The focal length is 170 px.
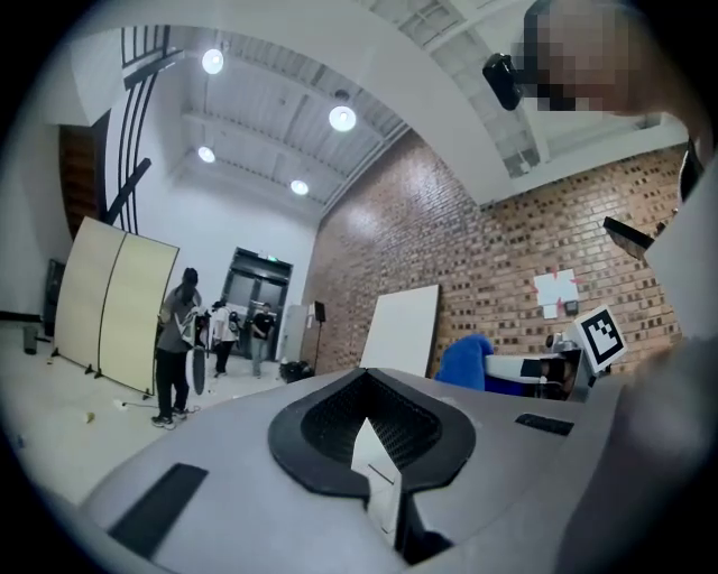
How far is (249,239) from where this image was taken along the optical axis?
469.7 cm

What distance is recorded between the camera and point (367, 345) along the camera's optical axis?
1997 mm

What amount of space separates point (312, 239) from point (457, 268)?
18.512 feet

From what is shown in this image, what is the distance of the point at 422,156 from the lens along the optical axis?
2.356 meters

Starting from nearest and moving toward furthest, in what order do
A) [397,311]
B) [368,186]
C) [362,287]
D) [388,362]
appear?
[388,362], [397,311], [362,287], [368,186]

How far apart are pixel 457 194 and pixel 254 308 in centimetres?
567.4

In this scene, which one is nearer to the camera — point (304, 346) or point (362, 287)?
point (362, 287)

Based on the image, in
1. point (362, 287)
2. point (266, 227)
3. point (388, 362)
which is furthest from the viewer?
point (266, 227)

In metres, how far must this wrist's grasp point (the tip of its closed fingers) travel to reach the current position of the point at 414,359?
1.502

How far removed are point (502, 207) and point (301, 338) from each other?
4974 mm

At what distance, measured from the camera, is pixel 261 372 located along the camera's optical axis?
11.308 ft

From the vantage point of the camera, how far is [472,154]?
0.966m

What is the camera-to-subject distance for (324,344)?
332.6cm

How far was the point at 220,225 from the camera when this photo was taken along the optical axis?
4120mm

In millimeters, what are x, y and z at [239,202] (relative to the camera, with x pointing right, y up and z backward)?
(-4096, 2721, -4507)

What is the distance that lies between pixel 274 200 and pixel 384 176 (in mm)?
4239

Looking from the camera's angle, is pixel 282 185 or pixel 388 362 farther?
pixel 282 185

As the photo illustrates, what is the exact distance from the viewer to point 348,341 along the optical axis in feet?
8.801

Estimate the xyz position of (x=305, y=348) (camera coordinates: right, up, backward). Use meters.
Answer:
(-1.538, -1.641, -4.154)

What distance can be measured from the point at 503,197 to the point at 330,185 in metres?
5.528

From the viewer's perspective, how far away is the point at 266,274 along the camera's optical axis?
503.3cm

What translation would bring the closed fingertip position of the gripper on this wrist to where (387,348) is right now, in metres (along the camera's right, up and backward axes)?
(0.233, -0.613, -1.620)

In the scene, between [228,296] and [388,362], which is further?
[228,296]

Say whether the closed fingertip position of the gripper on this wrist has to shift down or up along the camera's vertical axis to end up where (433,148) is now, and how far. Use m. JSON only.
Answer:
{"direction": "up", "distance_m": 1.071}

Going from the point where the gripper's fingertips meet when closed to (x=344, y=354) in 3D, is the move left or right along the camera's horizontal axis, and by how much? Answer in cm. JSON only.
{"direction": "left", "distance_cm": 33.2}

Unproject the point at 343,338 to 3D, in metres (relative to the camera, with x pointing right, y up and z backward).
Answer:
(-0.356, -0.900, -2.812)

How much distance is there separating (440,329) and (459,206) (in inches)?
52.05
